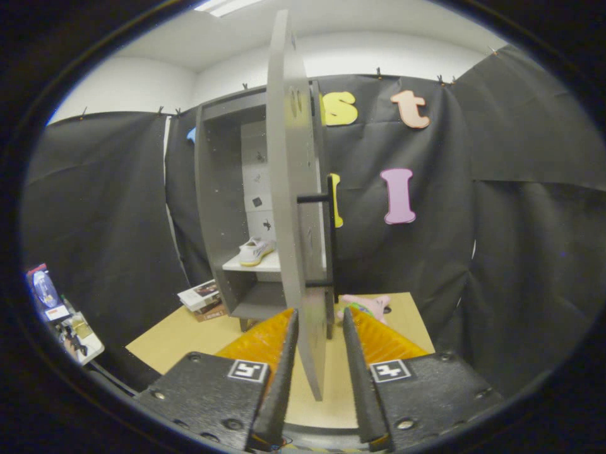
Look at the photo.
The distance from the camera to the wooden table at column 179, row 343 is 24 inches.
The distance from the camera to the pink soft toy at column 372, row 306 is 29 inches.
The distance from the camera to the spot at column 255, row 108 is 21 inches.
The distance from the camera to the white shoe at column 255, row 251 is 26 inches.
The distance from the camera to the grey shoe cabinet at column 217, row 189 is 26 inches.
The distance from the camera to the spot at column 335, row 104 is 37 inches.
